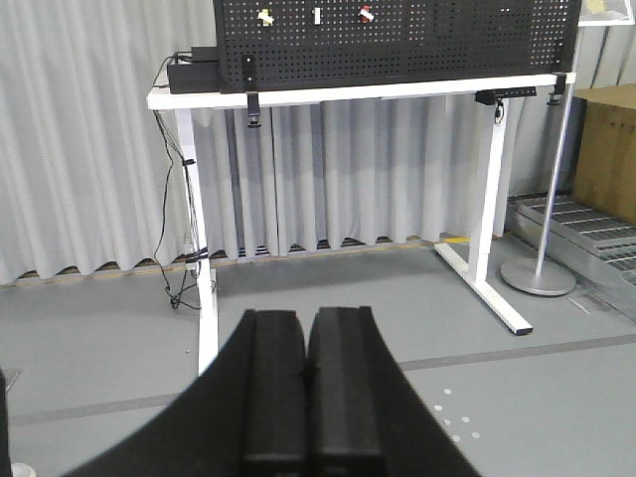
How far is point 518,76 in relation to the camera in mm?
1380

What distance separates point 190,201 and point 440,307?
38.95 inches

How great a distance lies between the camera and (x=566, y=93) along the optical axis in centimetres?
167.0

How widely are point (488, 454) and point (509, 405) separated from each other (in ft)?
0.65

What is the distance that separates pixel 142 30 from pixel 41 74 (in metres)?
0.39

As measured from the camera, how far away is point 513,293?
6.224ft

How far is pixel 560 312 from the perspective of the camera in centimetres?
178.0

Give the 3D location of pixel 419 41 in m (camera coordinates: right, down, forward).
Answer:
(0.300, -0.462, 1.291)

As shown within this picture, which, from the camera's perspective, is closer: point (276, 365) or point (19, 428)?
point (276, 365)

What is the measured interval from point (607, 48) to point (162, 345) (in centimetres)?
230.4

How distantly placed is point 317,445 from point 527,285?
2.05 meters

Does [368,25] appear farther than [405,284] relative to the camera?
No

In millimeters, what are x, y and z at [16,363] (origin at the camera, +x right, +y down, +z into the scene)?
(-934, 472, 1600)

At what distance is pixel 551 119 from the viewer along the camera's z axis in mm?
2358

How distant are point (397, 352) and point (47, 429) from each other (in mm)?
1037

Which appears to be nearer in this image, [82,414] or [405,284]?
[82,414]

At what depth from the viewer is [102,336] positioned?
5.649ft

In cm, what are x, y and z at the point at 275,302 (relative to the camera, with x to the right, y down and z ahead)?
(-11.5, 32.9, 189.0)

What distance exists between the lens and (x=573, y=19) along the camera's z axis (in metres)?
1.35

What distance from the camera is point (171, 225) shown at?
2.13m

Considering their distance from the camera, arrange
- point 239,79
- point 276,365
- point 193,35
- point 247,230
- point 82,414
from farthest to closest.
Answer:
point 247,230 → point 193,35 → point 82,414 → point 239,79 → point 276,365

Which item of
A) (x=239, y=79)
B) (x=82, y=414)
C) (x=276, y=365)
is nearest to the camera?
(x=276, y=365)

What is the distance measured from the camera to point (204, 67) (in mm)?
1250
